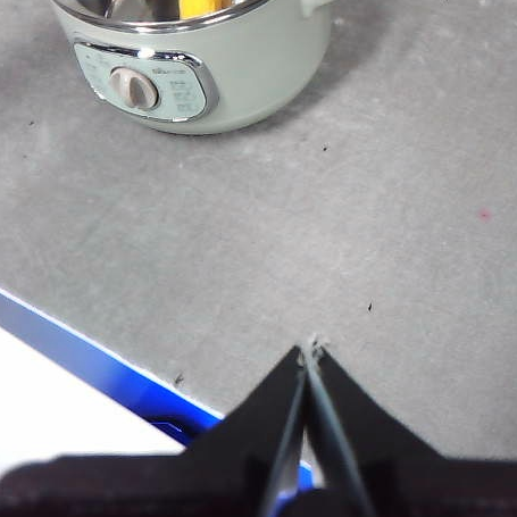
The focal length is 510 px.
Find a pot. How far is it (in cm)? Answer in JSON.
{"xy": [192, 56], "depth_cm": 39.0}
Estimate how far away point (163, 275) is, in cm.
43.9
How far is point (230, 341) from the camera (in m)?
0.41
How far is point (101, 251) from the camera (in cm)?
45.2
